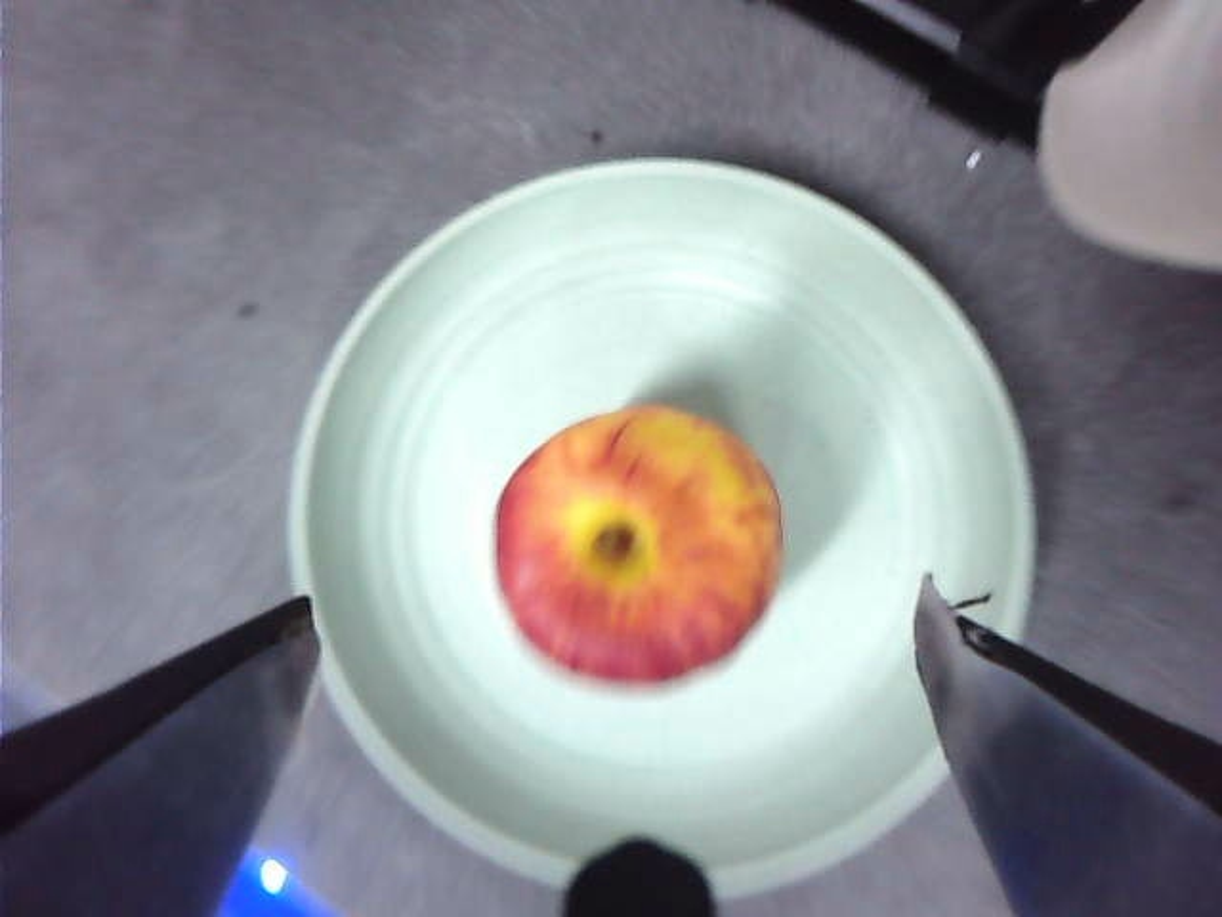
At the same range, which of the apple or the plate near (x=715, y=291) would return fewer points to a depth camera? the apple
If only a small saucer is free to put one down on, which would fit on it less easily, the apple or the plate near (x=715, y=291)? the plate
